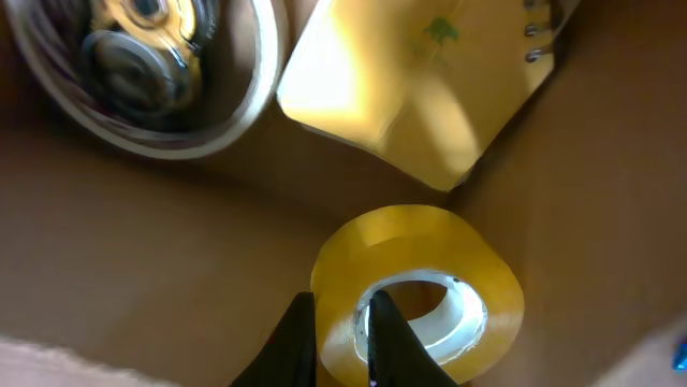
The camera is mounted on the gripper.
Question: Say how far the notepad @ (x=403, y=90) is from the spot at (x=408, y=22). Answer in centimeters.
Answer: 2.3

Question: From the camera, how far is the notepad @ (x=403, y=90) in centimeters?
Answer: 12.5

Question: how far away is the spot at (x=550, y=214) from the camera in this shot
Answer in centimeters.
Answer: 11.4

